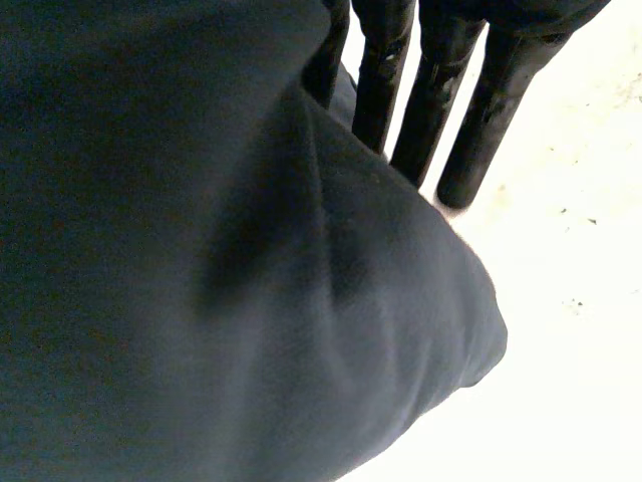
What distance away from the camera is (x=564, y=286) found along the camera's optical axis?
1.850 ft

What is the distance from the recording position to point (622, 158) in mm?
538

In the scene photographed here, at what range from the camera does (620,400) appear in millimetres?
520

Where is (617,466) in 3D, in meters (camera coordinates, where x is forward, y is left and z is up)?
(0.516, -0.394, -0.300)

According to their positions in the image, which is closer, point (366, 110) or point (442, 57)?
point (442, 57)

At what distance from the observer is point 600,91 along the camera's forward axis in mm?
558

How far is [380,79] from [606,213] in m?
0.561

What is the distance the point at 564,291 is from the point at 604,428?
0.185 metres

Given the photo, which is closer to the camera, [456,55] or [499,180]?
[456,55]

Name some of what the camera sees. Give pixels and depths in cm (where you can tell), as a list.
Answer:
- dark cloth [232,261]
- bare table [572,302]: 55.7 cm

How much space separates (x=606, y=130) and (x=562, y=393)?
37.6 centimetres

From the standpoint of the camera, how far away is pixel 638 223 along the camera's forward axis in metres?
0.523

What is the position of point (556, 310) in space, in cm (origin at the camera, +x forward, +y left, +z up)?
(56.7, -34.5, -10.5)

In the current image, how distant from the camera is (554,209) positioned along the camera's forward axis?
57.8 centimetres

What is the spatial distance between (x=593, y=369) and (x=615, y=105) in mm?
367

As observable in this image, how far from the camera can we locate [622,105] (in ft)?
1.781

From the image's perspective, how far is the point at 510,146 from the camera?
0.617m

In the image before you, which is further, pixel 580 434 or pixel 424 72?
pixel 580 434
